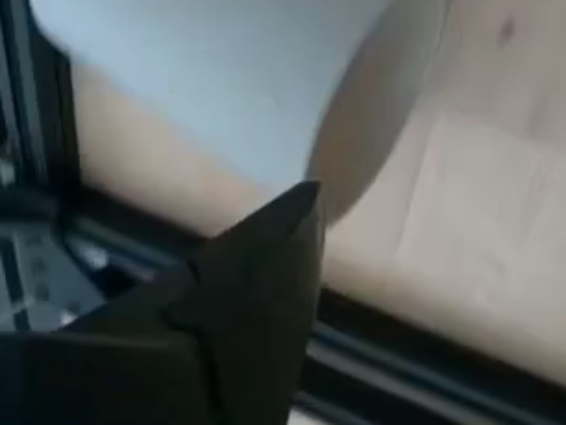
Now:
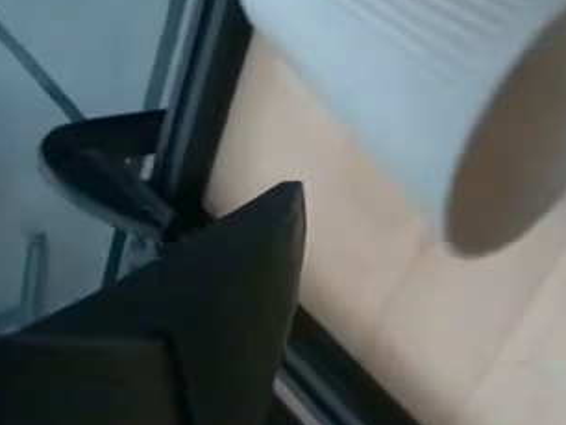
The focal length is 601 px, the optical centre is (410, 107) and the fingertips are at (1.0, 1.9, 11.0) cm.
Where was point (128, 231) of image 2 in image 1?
[14, 235]
